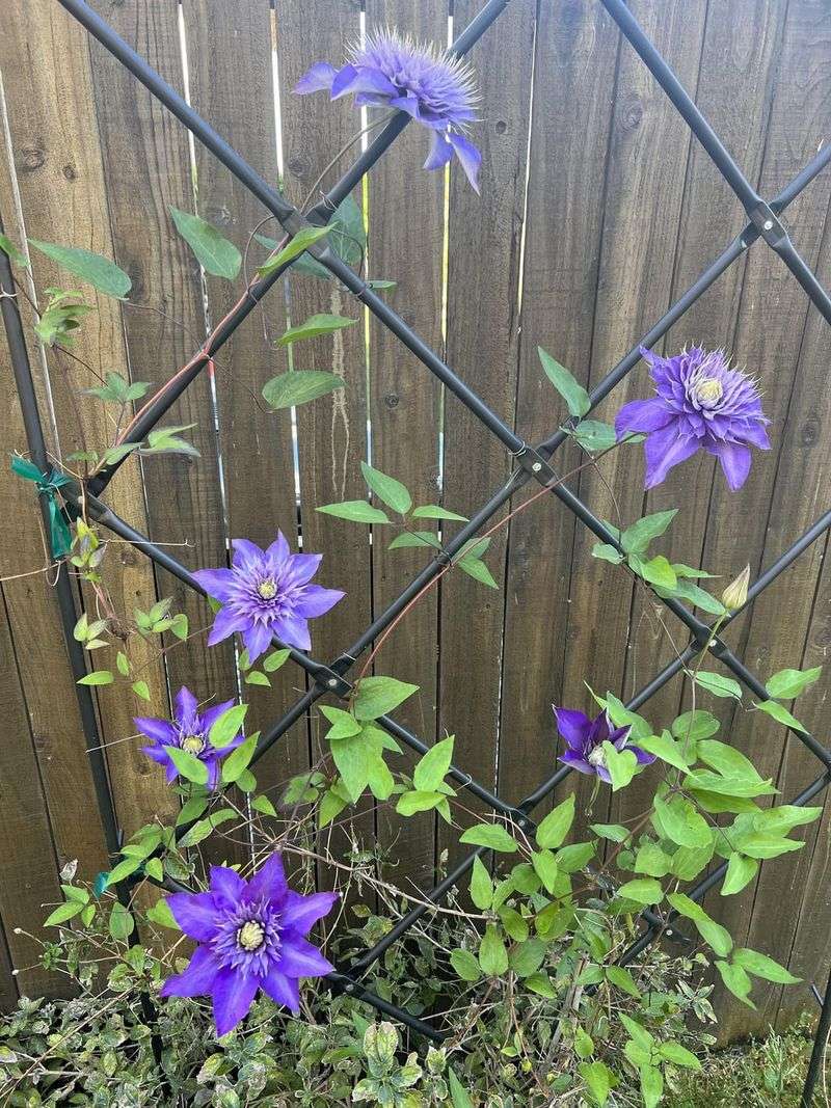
Input: Which is the more distant of the green plant tie @ (52, 501) and point (242, 396)?
[a] point (242, 396) [b] the green plant tie @ (52, 501)
Output: a
Input: How far away from the viewer does the green leaf @ (87, 267) sit?
[a] 71.1cm [b] 40.2cm [c] 12.8cm [d] 22.7cm
Output: a
Input: distance from camera to point (728, 81)?
[a] 154.7cm [b] 108.4cm
Output: b
Input: In this picture, how far from the camera is the purple clematis flower @ (408, 89)?
[a] 250.0cm [b] 64.8cm [c] 127.2cm
Output: b
Input: Could you estimate how far point (5, 188) is from the camera?
[a] 50.0cm [b] 25.1cm [c] 198.5cm [d] 99.6cm
Output: d
Input: Tell me the distance from the viewpoint to point (138, 128).
[a] 98.4cm [b] 196.8cm
Output: a
